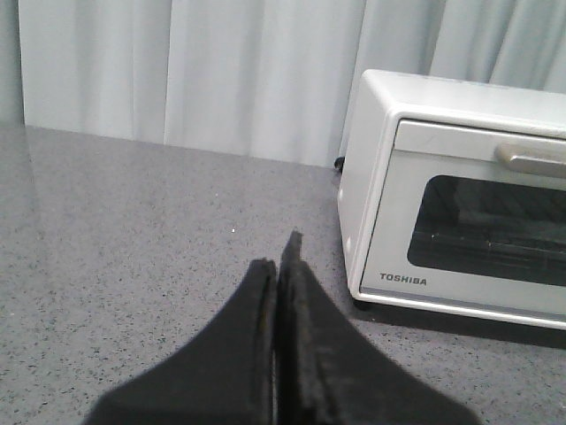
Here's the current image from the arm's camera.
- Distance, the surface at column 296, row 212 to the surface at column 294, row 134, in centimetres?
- Measured in 3D, the distance from the surface at column 296, row 212 to the surface at column 294, row 134 is 21.1 centimeters.
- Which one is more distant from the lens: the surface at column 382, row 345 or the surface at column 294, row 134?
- Of the surface at column 382, row 345 and the surface at column 294, row 134, the camera is farther from the surface at column 294, row 134.
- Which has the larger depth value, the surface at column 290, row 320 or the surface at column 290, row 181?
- Comparing the surface at column 290, row 181 and the surface at column 290, row 320, the more distant object is the surface at column 290, row 181.
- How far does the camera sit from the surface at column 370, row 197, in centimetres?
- Looking through the camera, the surface at column 370, row 197 is about 36.2 centimeters away.
